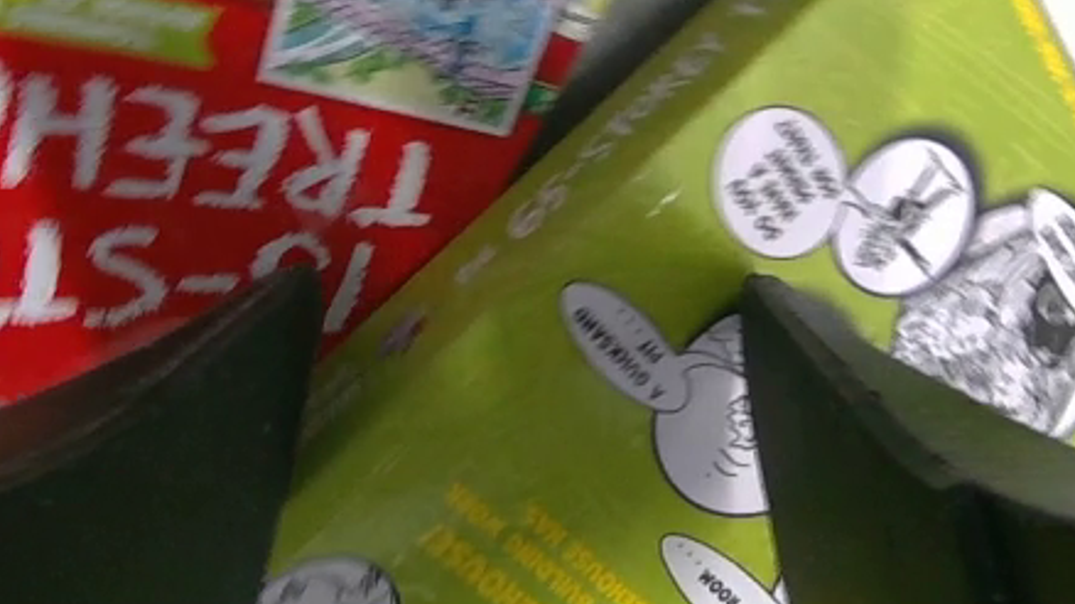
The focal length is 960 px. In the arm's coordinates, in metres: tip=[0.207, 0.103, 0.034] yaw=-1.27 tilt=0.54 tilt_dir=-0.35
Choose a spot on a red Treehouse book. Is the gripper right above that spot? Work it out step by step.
Red Treehouse book: pixel (3, 121)
Going straight down, the gripper lands at: (525, 289)
Offset right in the image: about -0.067 m
Offset up in the image: about 0.034 m
Image right, in the arm's axes = (cos(yaw), sin(yaw)) = (cos(-1.27), sin(-1.27)) = (0.296, -0.955)
Image up, in the arm's axes = (-sin(yaw), cos(yaw)) = (0.955, 0.296)
Move = offset right * image right + offset up * image up = -0.067 * (0.296, -0.955) + 0.034 * (0.955, 0.296) = (0.013, 0.074) m
New position = tip + move = (0.207, 0.103) + (0.013, 0.074) = (0.220, 0.177) m
Length of the move = sqrt(0.013^2 + 0.074^2) = 0.075 m
Lined up (within 0.02 m)? 0.075 >= 0.02, so no
